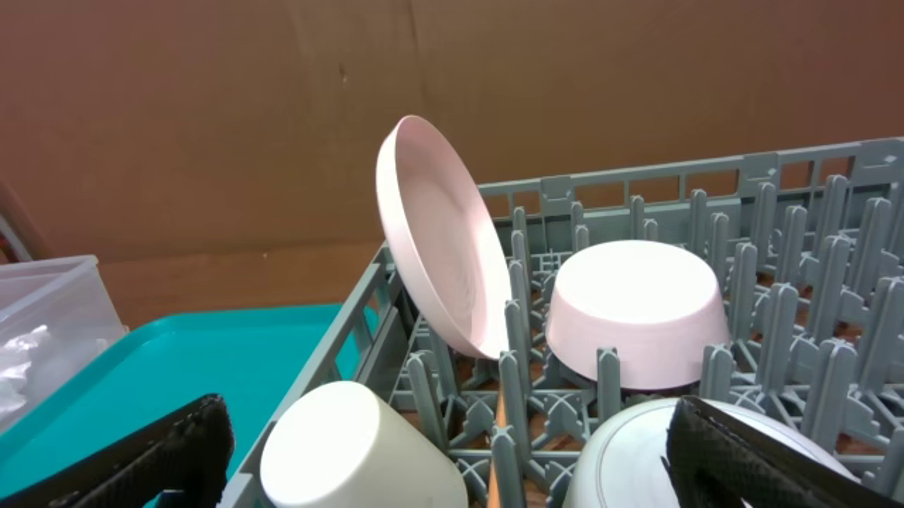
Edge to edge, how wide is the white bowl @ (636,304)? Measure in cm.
10.2 cm
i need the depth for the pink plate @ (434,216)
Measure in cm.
35.1 cm
